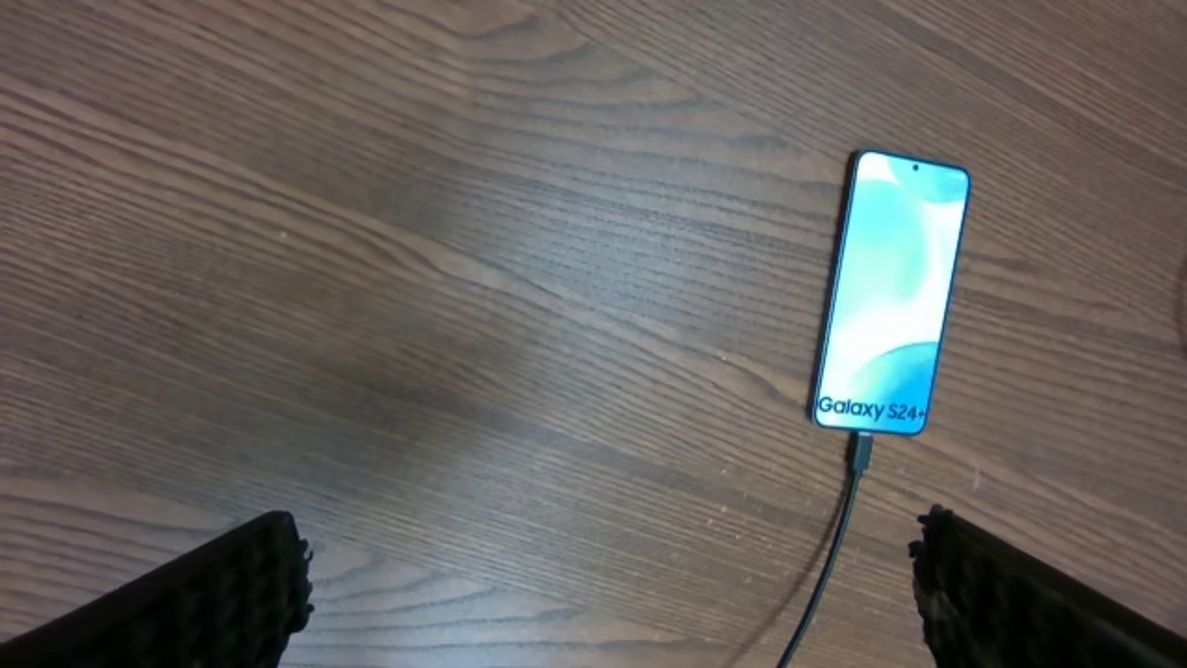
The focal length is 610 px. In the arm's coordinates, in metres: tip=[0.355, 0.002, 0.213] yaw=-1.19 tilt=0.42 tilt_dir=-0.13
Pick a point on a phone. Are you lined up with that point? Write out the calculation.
Phone: at (909, 192)
Where the gripper would land: (500, 360)
Gap right in the image: about 0.226 m
Gap up in the image: about 0.093 m
Image right, in the arm's axes = (cos(yaw), sin(yaw)) = (cos(-1.19), sin(-1.19)) = (0.372, -0.928)
Image up, in the arm's axes = (-sin(yaw), cos(yaw)) = (0.928, 0.372)
Move = gap right * image right + gap up * image up = 0.226 * (0.372, -0.928) + 0.093 * (0.928, 0.372) = (0.170, -0.175) m
Target = tip + move = (0.355, 0.002) + (0.170, -0.175) = (0.525, -0.173) m
Length of the move = sqrt(0.170^2 + (-0.175)^2) = 0.244 m
Lined up (within 0.02 m)? 0.244 >= 0.02, so no
